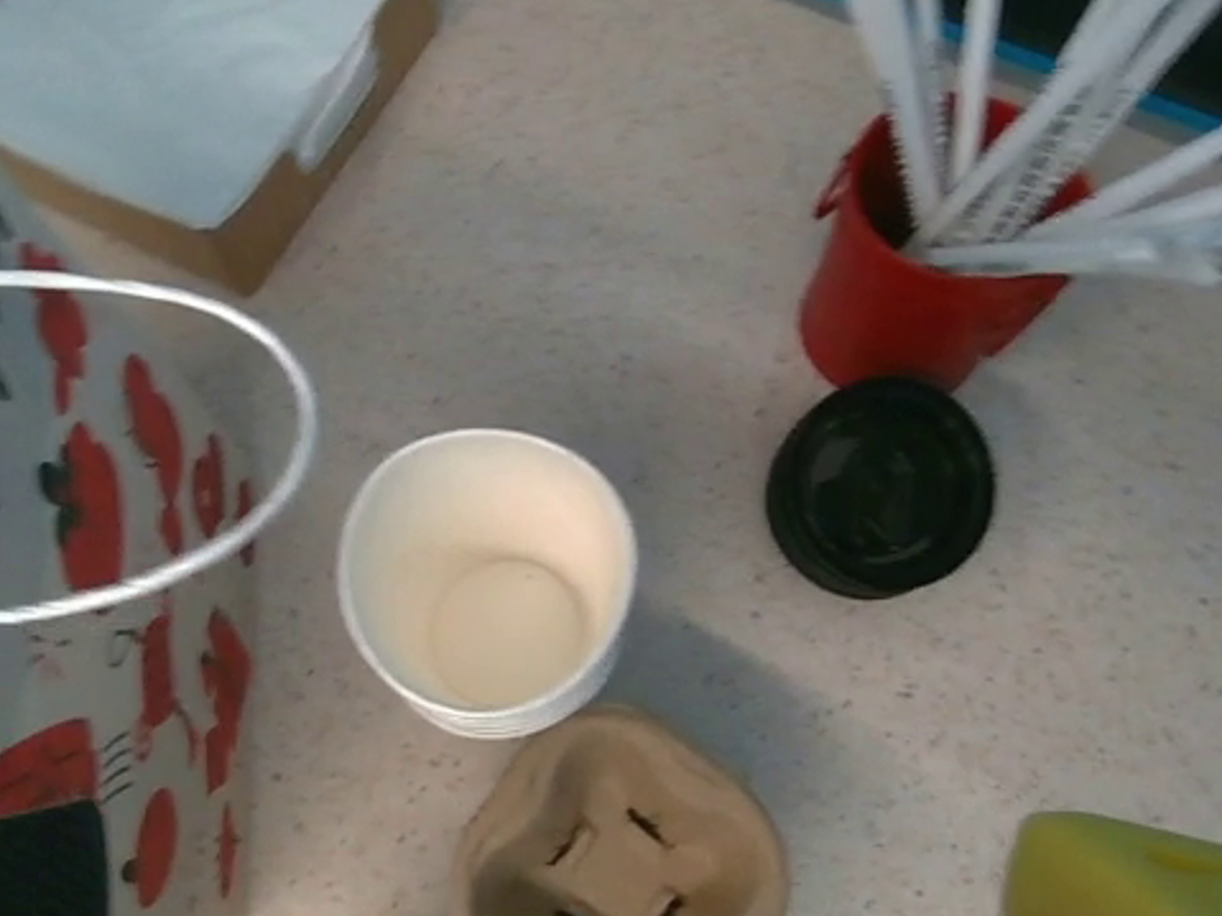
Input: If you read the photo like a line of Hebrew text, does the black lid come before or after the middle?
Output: Before
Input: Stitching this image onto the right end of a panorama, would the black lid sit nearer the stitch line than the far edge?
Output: No
